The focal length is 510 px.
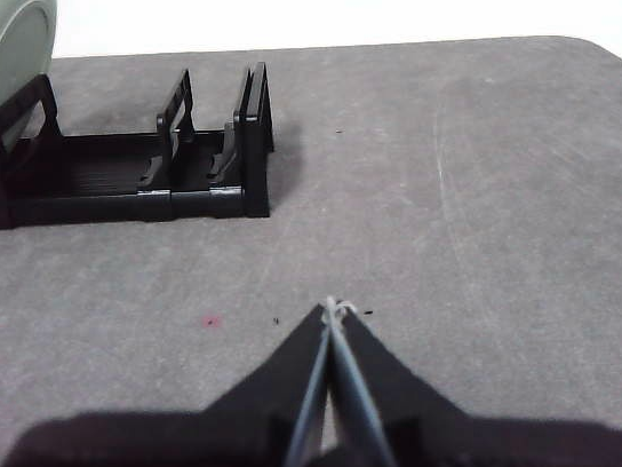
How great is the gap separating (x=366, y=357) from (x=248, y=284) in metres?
0.227

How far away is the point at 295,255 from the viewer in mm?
341

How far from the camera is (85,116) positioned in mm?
549

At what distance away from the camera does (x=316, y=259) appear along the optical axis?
33.8cm

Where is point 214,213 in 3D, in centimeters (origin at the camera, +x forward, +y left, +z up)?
(38.1, 7.1, 1.5)

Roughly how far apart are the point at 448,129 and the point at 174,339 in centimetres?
32.7

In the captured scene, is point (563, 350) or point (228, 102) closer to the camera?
point (563, 350)

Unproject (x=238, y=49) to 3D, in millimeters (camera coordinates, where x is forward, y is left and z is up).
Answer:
(710, 100, 254)

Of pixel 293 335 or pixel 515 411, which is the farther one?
pixel 515 411

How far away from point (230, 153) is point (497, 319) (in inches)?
9.50

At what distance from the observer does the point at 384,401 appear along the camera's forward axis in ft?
0.275

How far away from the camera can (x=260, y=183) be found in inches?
14.45

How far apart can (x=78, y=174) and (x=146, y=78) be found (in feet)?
0.836

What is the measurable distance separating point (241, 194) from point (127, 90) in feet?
1.032

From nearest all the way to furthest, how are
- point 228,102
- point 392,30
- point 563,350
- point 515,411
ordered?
point 515,411 < point 563,350 < point 228,102 < point 392,30

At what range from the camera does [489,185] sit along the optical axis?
1.311 ft

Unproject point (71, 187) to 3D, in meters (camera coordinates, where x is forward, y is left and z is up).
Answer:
(0.411, 0.186, 0.036)

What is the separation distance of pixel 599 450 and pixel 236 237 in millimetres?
319

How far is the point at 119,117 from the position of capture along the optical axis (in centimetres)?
54.3

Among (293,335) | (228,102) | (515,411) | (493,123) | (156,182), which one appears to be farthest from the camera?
(228,102)

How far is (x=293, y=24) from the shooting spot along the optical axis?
689 millimetres

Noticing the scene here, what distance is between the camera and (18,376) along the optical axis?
0.891ft

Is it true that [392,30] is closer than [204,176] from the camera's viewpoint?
No
